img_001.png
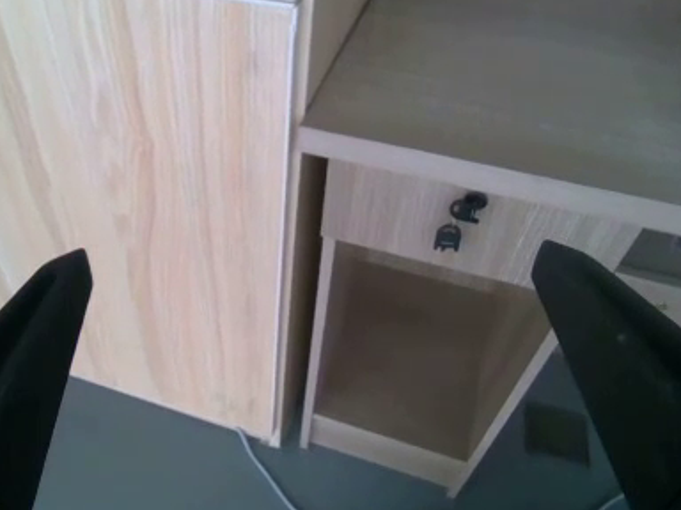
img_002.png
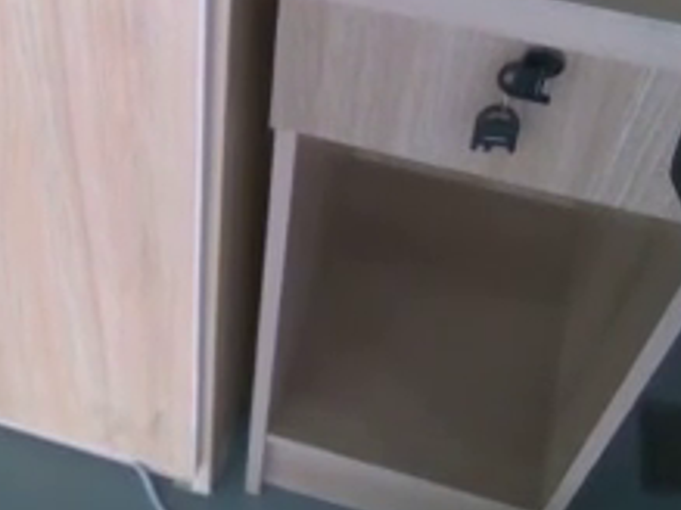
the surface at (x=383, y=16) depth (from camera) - 55.7 centimeters.
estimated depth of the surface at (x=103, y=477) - 107.0 centimeters.
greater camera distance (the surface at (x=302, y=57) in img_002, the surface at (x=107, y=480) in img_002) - The surface at (x=107, y=480) in img_002.
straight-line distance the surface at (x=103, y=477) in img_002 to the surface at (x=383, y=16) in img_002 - 68.8 centimeters.
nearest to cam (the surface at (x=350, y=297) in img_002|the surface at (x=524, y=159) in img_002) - The surface at (x=524, y=159) in img_002.
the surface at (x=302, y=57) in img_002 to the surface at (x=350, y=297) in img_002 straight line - 52.6 centimeters.
